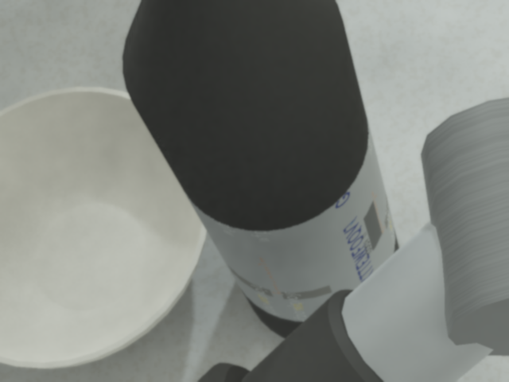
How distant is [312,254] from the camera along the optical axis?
555 mm

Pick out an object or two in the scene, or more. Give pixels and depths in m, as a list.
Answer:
- bowl [87, 228]: 0.719 m

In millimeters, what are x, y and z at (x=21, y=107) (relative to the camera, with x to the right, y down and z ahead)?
(-132, -48, 705)

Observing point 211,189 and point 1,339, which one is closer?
point 211,189

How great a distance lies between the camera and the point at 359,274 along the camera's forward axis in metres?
0.599

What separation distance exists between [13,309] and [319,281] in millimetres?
204

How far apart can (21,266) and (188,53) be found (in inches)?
12.33

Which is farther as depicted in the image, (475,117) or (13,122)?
(13,122)

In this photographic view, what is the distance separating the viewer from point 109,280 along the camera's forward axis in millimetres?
702

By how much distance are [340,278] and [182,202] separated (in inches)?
5.42

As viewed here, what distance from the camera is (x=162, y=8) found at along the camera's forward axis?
433 millimetres

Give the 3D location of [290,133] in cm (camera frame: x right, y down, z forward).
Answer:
(1.3, -2.1, 46.1)

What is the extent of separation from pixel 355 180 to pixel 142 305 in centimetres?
20.0

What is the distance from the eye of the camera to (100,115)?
71.1 cm

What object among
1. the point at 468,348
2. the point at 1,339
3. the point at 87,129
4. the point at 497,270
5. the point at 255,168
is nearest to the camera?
the point at 497,270

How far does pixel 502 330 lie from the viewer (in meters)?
0.423

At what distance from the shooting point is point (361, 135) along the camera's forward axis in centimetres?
51.9

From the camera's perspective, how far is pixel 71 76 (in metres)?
0.773
